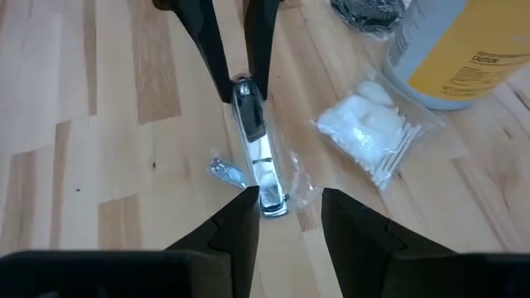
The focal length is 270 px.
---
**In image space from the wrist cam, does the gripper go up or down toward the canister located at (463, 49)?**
up

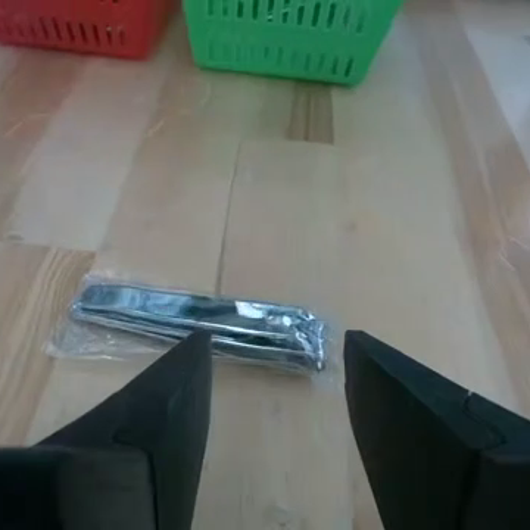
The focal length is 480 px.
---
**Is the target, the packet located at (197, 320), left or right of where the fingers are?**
left

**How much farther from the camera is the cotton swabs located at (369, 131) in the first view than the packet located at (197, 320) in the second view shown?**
0.094 metres

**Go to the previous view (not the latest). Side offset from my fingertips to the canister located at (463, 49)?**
right 0.140 metres

